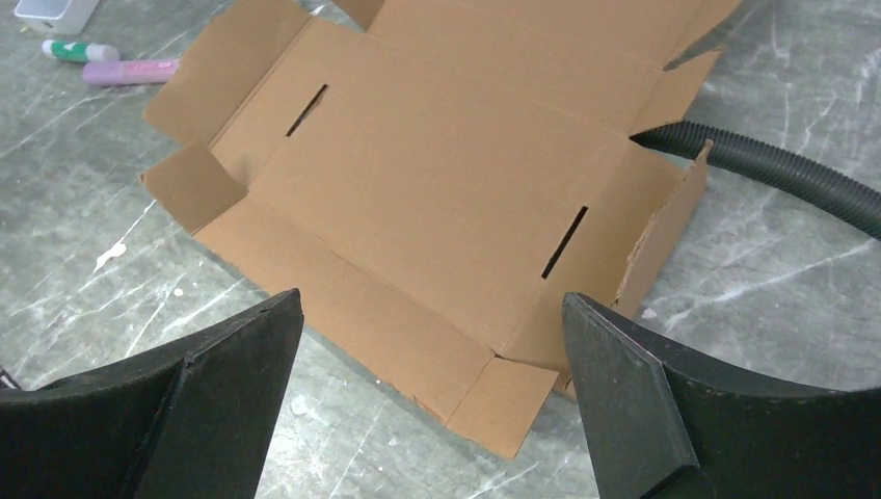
Is the arm lined up on the box located at x=411, y=174, give or take 2 inches? Answer yes or no.
no
Quick sanity check: is the black ribbed hose closer than 9 inches to the end effector tips? Answer yes or no.
no
Along the line the hand is pointing, how far ahead of the fingertips does the box located at x=411, y=174 lie?
7.9 inches
